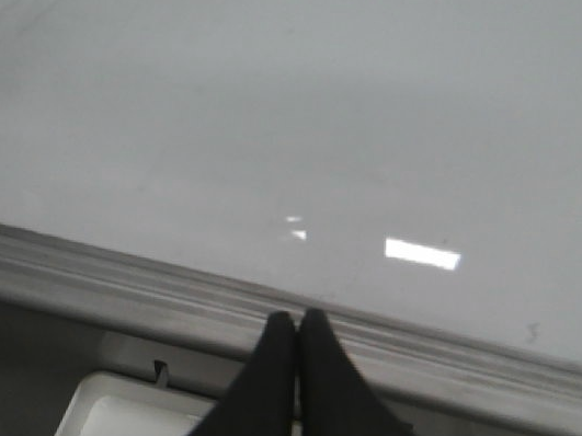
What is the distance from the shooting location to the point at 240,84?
0.517ft

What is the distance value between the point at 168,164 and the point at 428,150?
0.077 m

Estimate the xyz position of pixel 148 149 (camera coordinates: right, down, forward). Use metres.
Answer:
(-0.042, -0.020, 0.161)

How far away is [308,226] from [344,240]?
0.011 metres

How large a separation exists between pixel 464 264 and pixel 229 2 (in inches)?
4.02

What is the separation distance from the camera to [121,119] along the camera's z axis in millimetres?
161

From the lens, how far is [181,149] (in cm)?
16.0

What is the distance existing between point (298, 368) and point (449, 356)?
70 millimetres

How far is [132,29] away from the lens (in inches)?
6.26

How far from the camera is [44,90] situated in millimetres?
162

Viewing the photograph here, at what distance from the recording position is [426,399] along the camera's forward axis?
150 mm

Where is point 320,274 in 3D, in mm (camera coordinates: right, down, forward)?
(9, 17, 158)

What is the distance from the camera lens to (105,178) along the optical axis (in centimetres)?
16.2

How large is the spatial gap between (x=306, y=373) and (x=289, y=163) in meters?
0.079

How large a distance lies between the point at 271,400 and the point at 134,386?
0.234 meters

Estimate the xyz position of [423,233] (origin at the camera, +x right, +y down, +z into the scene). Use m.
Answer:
(0.038, 0.005, 0.155)

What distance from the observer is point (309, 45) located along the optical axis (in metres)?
0.155

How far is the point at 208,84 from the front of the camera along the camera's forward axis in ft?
0.519
